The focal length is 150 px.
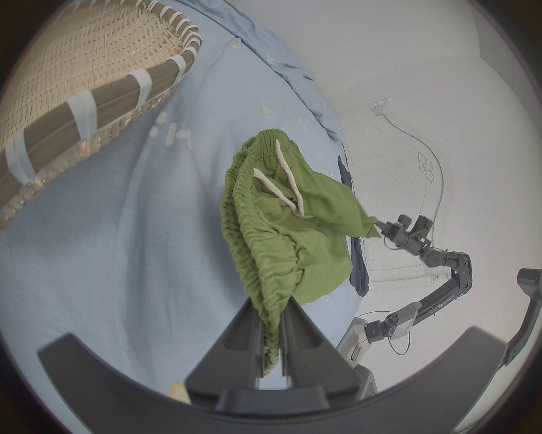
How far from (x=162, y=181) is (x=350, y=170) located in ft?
3.971

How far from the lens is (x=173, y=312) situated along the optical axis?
3.56 inches

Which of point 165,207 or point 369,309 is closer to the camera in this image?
point 165,207

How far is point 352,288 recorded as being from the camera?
49.1cm

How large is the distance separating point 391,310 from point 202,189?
45.51 inches

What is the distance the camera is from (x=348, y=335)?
0.392 m

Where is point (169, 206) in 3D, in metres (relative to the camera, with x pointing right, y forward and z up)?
(-0.084, 0.107, 0.009)

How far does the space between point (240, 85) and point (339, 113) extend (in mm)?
1460

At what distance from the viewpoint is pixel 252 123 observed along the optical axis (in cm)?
22.0

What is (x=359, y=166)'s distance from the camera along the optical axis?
3.207 feet

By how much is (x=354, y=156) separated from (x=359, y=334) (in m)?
1.153

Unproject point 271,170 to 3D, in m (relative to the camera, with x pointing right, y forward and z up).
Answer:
(0.000, 0.165, 0.054)

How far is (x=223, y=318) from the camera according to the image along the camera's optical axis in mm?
121

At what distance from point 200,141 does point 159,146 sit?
4.8 centimetres

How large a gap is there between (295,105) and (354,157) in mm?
817

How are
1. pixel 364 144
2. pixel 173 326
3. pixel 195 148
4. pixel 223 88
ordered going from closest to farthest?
pixel 173 326 < pixel 195 148 < pixel 223 88 < pixel 364 144

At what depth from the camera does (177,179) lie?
4.55 inches

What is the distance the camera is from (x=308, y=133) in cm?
44.6

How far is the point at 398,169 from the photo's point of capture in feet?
2.539

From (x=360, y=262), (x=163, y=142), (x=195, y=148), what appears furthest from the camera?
(x=360, y=262)

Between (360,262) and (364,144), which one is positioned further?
(364,144)

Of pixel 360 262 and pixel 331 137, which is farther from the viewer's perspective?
pixel 331 137

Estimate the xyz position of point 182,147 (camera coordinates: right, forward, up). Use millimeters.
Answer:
(-86, 121, 69)
